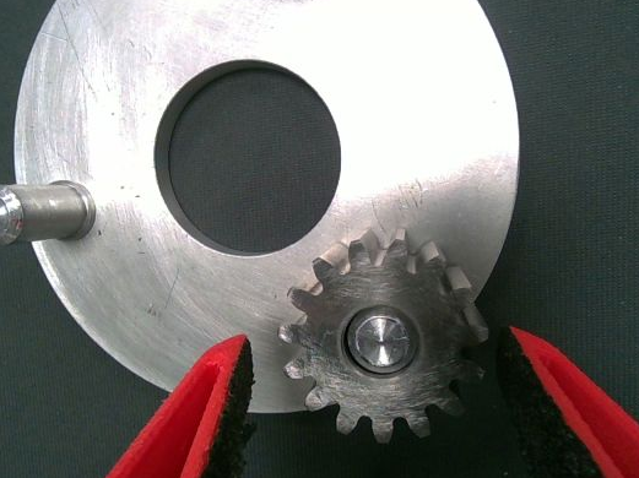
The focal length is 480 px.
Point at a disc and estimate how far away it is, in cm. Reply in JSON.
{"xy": [161, 14], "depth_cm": 12.1}
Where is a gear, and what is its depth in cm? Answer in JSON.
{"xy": [389, 321], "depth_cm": 9.0}
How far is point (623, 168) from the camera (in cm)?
11.5
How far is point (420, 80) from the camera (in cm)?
11.3
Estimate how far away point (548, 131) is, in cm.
11.6
